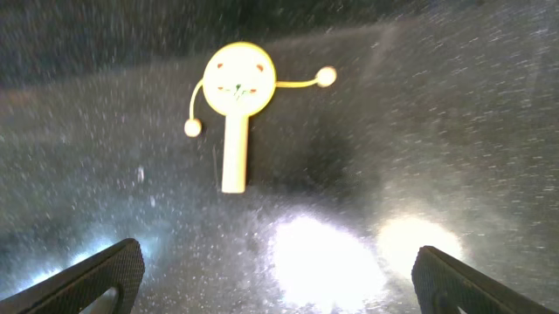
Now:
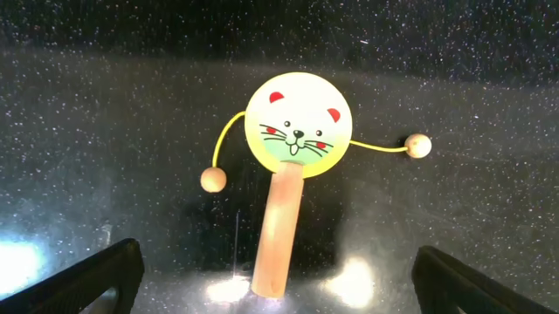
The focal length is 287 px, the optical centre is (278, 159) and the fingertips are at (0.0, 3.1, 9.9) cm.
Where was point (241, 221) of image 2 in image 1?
[217, 152]
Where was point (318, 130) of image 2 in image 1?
[250, 80]
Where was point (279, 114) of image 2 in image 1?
[223, 77]
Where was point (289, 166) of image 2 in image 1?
[234, 109]
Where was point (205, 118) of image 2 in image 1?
[184, 90]
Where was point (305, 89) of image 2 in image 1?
[237, 54]
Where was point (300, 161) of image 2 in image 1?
[241, 104]
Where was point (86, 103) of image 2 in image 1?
[117, 97]
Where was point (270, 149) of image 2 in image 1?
[221, 101]
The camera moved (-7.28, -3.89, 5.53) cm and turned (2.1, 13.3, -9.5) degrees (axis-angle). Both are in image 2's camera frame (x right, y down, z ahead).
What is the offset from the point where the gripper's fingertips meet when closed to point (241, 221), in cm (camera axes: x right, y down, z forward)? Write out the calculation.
In image 1: (217, 152)
Lens distortion: small
Without the rotation = (217, 152) rotated by (-2.1, -13.3, 9.5) degrees = (144, 146)
Parallax in x = 144 - 241 = -97 px
Pixels from centre = 144 - 278 = -134 px
Depth = (focal length · move right - pixels from centre · move ahead) / parallax = (287 · (-7.28) - (-134) · 5.53) / (-97) = (-2089.36 - (-741.02)) / (-97) = -1348.34 / (-97) = 13.9 cm
Right of the camera = (x - centre x) · depth / focal length = (241 - 278) · 13.9 / 287 = -1.8 cm
Down from the camera = (y - centre y) · depth / focal length = (221 - 159) · 13.9 / 287 = 3.0 cm
From the fingertips = (right, down, depth) - fingertips = (-1.8, 3.0, 13.9) - (0.0, 3.1, 9.9) = (-1.8, -0.1, 4.0) cm
If I closed now, would that point be between the fingertips? no
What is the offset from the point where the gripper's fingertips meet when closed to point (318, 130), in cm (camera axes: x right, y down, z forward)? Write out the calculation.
In image 1: (250, 80)
Lens distortion: small
Without the rotation = (250, 80) rotated by (-2.1, -13.3, 9.5) degrees = (194, 79)
Parallax in x = 194 - 318 = -124 px
Pixels from centre = 194 - 278 = -84 px
Depth = (focal length · move right - pixels from centre · move ahead) / parallax = (287 · (-7.28) - (-84) · 5.53) / (-124) = (-2089.36 - (-464.52)) / (-124) = -1624.84 / (-124) = 13.1 cm
Right of the camera = (x - centre x) · depth / focal length = (318 - 278) · 13.1 / 287 = 1.8 cm
Down from the camera = (y - centre y) · depth / focal length = (130 - 159) · 13.1 / 287 = -1.3 cm
From the fingertips = (right, down, depth) - fingertips = (1.8, -1.3, 13.1) - (0.0, 3.1, 9.9) = (1.8, -4.4, 3.2) cm
If I closed now, would that point be between the fingertips? no
